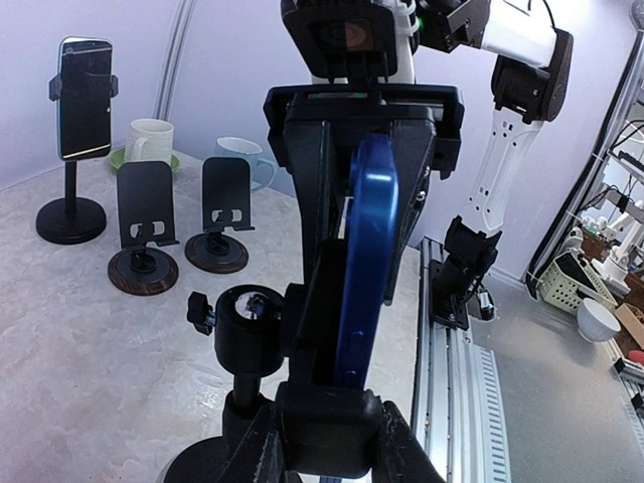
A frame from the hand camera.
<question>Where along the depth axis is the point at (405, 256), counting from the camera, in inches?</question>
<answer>Roughly 27.4in from the viewpoint.</answer>
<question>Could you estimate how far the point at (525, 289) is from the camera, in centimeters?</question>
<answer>It's roughly 75.0cm from the lens.</answer>
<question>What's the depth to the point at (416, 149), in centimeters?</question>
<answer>The depth is 14.5cm.</answer>
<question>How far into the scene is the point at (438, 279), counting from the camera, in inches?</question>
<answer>23.5in.</answer>
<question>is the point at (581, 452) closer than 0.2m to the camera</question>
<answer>nope</answer>
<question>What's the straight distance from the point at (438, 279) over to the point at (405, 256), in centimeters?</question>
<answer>About 11.2cm, straight-line.</answer>
